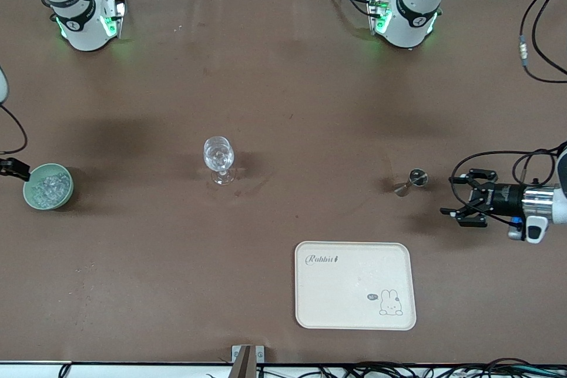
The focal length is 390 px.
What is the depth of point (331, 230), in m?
1.067
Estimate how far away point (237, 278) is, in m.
1.032
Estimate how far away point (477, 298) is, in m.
1.001
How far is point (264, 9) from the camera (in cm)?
133.0
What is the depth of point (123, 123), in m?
1.201
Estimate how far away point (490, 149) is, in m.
1.144
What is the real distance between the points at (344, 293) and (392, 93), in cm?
63.5
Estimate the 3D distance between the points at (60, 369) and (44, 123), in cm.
70.5
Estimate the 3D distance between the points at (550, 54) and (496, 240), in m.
0.679
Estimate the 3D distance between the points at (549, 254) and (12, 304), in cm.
142.8
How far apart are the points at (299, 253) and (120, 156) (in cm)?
59.8
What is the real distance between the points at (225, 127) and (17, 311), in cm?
75.5
